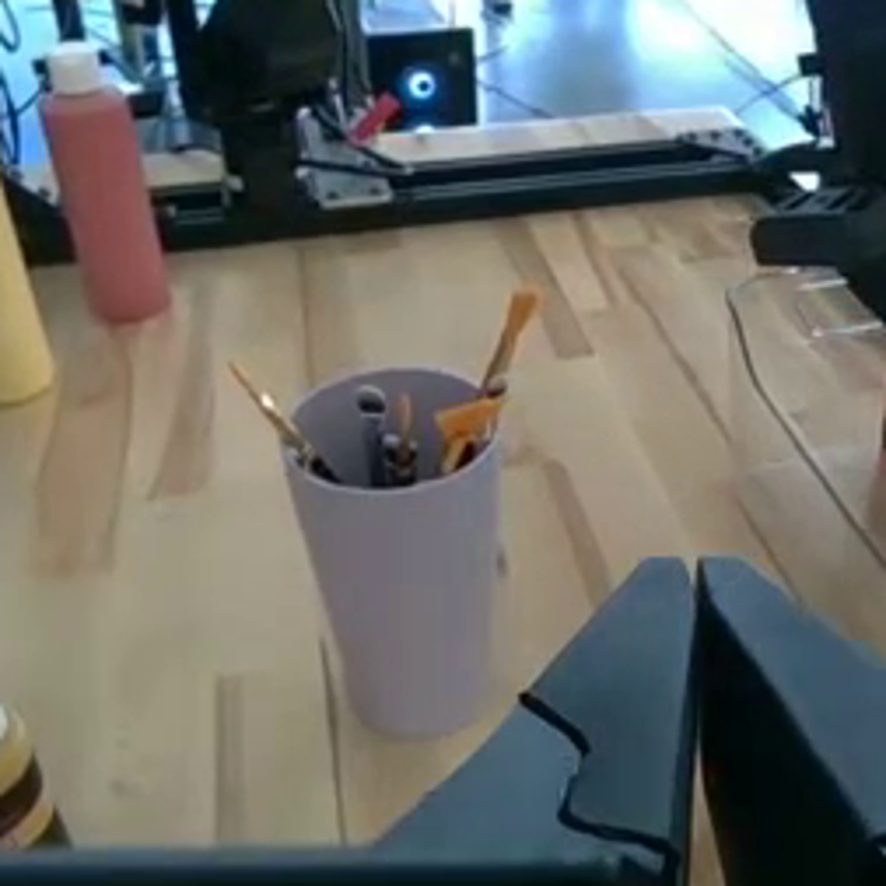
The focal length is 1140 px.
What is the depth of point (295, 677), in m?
0.468
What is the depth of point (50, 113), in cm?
63.6
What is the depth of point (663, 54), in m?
3.591
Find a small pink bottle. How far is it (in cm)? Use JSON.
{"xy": [89, 110], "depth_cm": 63.5}
